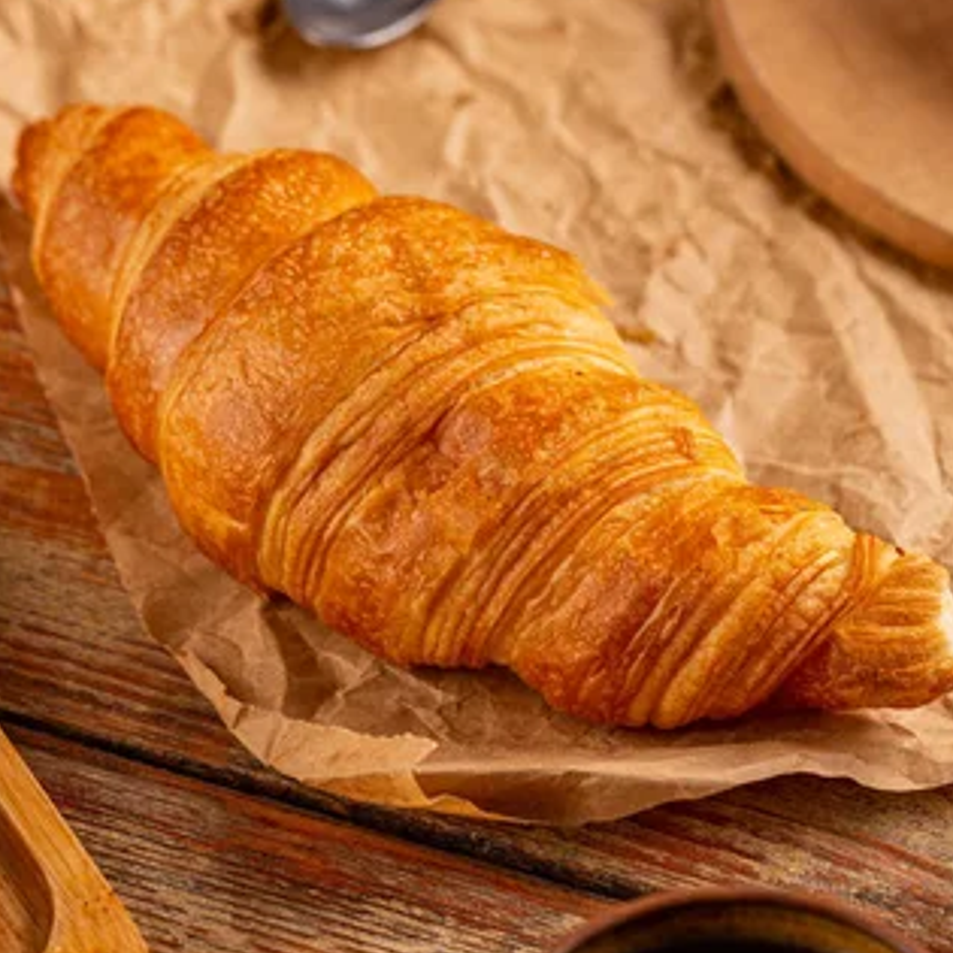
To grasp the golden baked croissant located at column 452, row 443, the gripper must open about 2.8 inches.
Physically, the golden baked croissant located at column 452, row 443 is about 6.6 inches in length.
